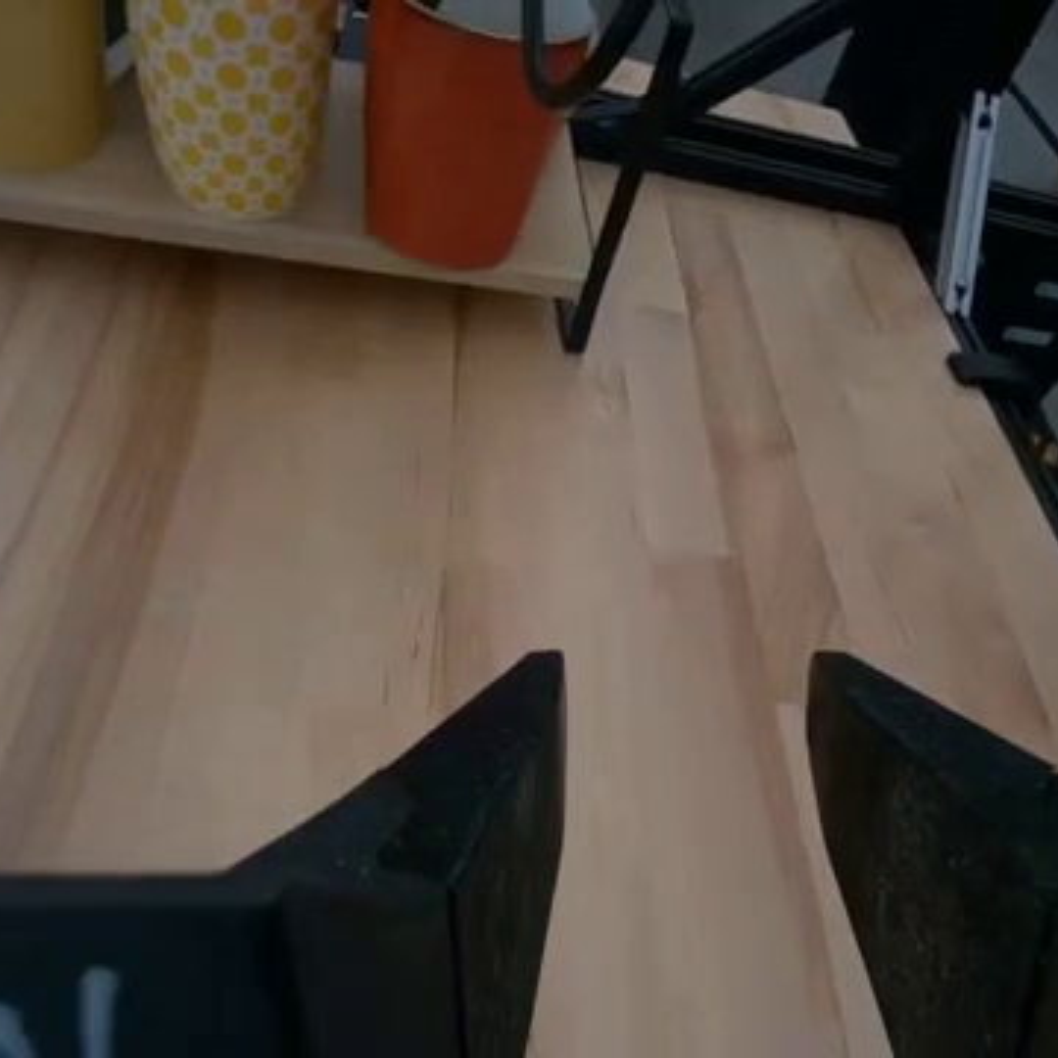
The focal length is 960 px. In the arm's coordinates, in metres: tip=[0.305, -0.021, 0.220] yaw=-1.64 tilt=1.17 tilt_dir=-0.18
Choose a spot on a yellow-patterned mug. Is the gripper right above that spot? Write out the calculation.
Yellow-patterned mug: at (230, 54)
Spot straight below the gripper: below the picture
Offset right in the picture ≈ -0.154 m
Offset up in the picture ≈ 0.347 m
Picture right, in the arm's axes = (cos(yaw), sin(yaw)) = (cos(-1.64), sin(-1.64)) = (-0.069, -0.998)
Picture up, in the arm's axes = (-sin(yaw), cos(yaw)) = (0.998, -0.069)
Move = offset right * picture right + offset up * picture up = -0.154 * (-0.069, -0.998) + 0.347 * (0.998, -0.069) = (0.357, 0.130) m
Goal = tip + move = (0.305, -0.021) + (0.357, 0.130) = (0.662, 0.109) m
Length of the move = sqrt(0.357^2 + 0.130^2) = 0.380 m
Lined up (within 0.02 m)? 0.380 >= 0.02, so no
